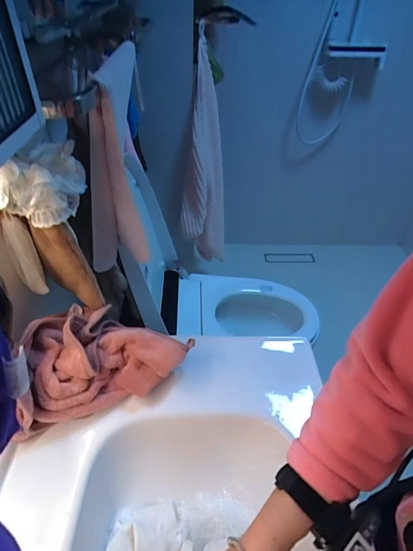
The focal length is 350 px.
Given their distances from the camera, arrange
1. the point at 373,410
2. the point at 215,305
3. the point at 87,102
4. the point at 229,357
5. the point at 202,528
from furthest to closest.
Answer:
the point at 215,305 > the point at 229,357 > the point at 202,528 > the point at 87,102 > the point at 373,410

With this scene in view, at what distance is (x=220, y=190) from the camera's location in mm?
1564

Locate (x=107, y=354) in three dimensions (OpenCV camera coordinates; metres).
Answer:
(-0.150, 0.120, 0.527)

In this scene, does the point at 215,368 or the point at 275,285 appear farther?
the point at 275,285

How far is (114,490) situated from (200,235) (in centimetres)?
110.9

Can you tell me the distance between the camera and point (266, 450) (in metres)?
0.528

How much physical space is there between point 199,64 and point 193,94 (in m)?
0.085

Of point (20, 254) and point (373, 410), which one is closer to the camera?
point (373, 410)

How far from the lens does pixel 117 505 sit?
51.1cm

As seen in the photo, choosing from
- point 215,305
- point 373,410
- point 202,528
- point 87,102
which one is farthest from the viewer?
point 215,305

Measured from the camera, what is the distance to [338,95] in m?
2.048

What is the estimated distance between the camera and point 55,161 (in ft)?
1.454

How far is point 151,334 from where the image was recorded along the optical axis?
1.782ft

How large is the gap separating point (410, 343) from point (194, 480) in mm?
400

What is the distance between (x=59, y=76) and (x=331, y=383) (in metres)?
0.694

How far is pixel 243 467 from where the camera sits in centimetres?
53.1

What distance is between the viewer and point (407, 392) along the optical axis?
32.0 cm

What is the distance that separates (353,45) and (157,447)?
2.204 m

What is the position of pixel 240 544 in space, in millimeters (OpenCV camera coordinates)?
(31, 250, 323)

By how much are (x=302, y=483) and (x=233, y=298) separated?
1.013m

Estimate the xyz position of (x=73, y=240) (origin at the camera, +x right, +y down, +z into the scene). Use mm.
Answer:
(-186, -49, 484)

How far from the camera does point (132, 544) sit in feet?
1.550
